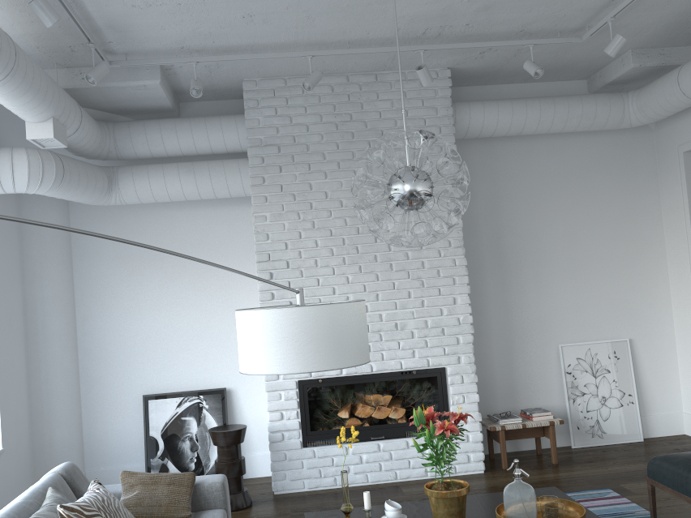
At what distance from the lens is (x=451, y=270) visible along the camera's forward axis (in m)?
5.69

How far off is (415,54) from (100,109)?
2.50m

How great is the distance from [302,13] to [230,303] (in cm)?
263

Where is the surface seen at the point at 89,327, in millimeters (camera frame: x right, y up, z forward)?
(-2137, -576, 5974)

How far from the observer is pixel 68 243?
19.5ft

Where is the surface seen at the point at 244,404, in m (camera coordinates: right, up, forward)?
(-0.85, -1.23, 6.07)

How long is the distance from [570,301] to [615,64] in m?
2.04

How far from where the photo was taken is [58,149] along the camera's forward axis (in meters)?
5.68

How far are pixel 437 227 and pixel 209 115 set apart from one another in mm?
3305

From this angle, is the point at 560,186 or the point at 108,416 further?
the point at 560,186

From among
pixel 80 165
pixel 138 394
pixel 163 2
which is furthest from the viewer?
pixel 138 394

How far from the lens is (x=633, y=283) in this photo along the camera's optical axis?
21.2ft

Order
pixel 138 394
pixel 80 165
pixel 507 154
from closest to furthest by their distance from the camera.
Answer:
1. pixel 80 165
2. pixel 138 394
3. pixel 507 154

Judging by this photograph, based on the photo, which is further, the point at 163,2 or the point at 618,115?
the point at 618,115

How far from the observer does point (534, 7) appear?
4647 millimetres

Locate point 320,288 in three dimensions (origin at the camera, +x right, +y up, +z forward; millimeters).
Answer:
(-193, -226, 5586)

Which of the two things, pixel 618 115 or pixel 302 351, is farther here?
pixel 618 115

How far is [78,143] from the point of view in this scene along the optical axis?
5.11 metres

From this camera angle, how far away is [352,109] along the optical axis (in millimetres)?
5683

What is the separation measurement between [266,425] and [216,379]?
0.57m

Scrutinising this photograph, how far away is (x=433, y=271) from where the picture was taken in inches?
224

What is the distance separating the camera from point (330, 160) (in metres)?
5.64

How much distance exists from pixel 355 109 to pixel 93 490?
138 inches
